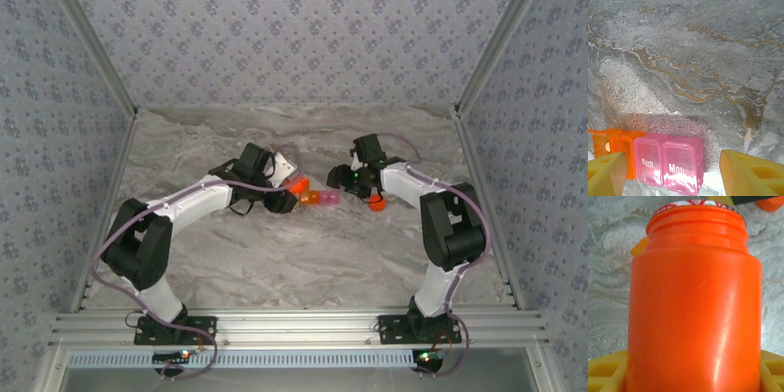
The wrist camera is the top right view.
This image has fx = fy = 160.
Is the pink cells at (x=681, y=167) inside 6.5 cm of the manipulator's finger tips? Answer: yes
